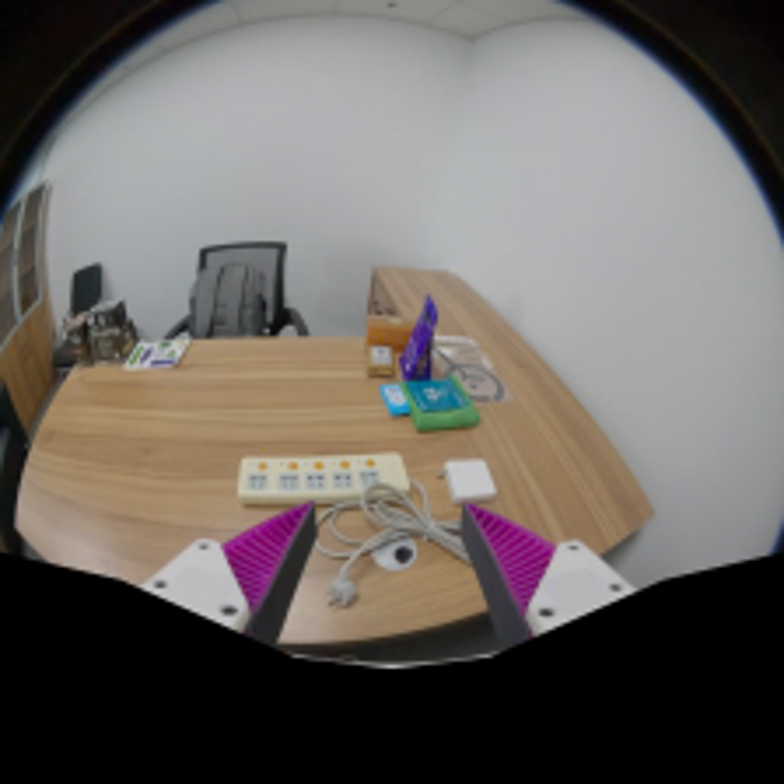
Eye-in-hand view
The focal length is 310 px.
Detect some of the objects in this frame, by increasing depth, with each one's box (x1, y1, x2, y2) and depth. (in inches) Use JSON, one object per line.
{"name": "white power strip", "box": [238, 452, 410, 504], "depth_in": 16.7}
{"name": "coiled grey cable", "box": [315, 480, 469, 606], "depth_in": 17.9}
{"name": "white square adapter", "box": [444, 458, 497, 504], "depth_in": 19.6}
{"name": "blue card", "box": [378, 385, 410, 416], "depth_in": 25.3}
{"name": "green tissue pack", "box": [402, 378, 480, 430], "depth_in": 25.4}
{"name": "purple snack bag", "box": [399, 294, 438, 382], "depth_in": 27.8}
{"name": "small brown box", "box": [368, 346, 396, 378], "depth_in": 29.1}
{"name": "coiled grey cable", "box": [434, 346, 504, 402], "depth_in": 32.0}
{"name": "grey backpack", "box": [189, 262, 266, 340], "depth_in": 40.7}
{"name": "black office chair", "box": [164, 242, 308, 340], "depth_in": 45.1}

